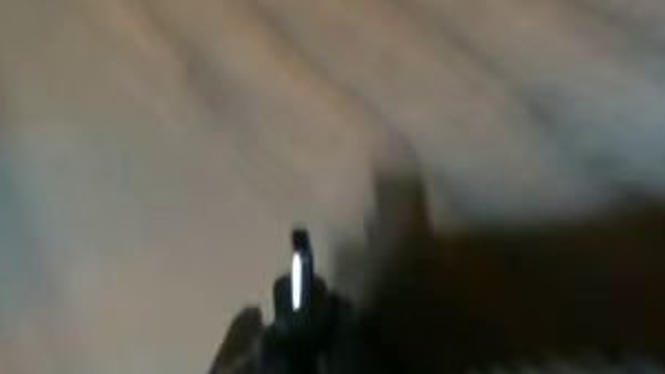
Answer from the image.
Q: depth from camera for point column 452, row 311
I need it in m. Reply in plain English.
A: Maybe 0.078 meters.
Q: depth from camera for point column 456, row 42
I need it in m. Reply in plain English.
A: Maybe 0.065 meters.
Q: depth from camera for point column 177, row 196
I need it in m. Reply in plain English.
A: Maybe 0.126 meters.
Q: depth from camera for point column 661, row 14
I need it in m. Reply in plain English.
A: Maybe 0.051 meters.
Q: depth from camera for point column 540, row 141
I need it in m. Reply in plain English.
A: Maybe 0.063 meters.
